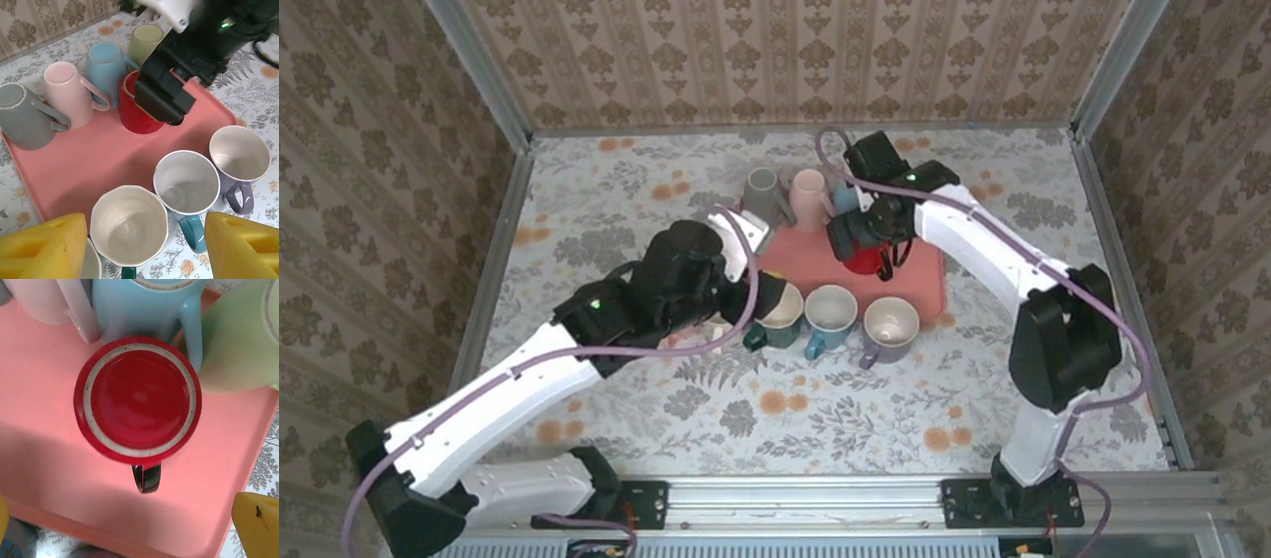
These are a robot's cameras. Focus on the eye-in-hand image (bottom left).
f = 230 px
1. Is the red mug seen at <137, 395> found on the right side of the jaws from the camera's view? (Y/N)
Y
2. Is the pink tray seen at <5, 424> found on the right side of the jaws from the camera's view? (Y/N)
N
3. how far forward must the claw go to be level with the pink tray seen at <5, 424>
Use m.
0.124 meters or so.
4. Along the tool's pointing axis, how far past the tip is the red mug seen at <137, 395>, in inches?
The red mug seen at <137, 395> is 2.5 inches ahead.
